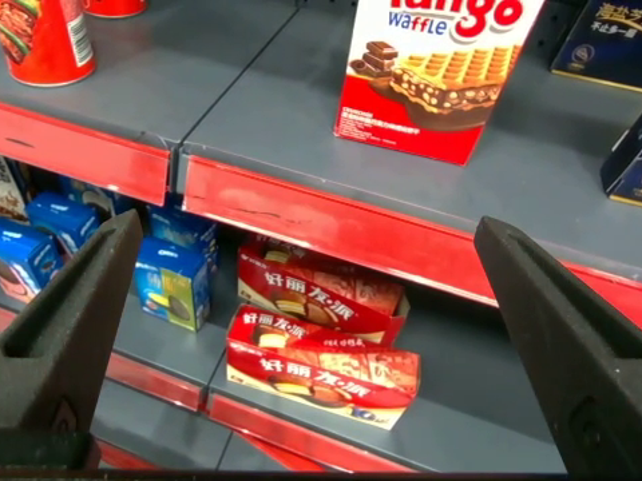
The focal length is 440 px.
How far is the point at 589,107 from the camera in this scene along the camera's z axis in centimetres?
41.6

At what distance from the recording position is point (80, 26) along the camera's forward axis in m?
0.324

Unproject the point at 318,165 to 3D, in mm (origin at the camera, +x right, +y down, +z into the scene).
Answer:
(-2, -53, 308)

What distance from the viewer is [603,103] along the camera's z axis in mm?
426

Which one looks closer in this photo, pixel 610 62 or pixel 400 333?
pixel 610 62

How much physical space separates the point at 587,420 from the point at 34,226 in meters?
0.693

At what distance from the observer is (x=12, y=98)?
31.8 cm

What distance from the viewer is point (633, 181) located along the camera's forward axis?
1.018ft

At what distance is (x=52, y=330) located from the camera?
0.255 ft

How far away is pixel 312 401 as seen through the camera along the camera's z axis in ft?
1.975

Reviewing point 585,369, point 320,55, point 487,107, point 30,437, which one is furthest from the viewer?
point 320,55

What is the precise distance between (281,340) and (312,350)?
4.0 centimetres

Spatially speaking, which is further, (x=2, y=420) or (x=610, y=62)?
(x=610, y=62)

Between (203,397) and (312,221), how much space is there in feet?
1.422

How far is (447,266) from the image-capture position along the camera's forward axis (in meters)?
0.291

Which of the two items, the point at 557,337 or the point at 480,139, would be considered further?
the point at 480,139

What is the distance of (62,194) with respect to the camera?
65.3cm

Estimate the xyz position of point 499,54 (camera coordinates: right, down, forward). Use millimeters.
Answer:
(105, -111, 269)

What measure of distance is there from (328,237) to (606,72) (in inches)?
13.64

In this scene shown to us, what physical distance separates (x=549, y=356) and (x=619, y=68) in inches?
18.15

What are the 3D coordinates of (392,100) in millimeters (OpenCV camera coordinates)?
(48, -95, 303)

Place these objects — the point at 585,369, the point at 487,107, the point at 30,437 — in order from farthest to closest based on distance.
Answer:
the point at 487,107
the point at 585,369
the point at 30,437

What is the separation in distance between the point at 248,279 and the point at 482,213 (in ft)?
1.420
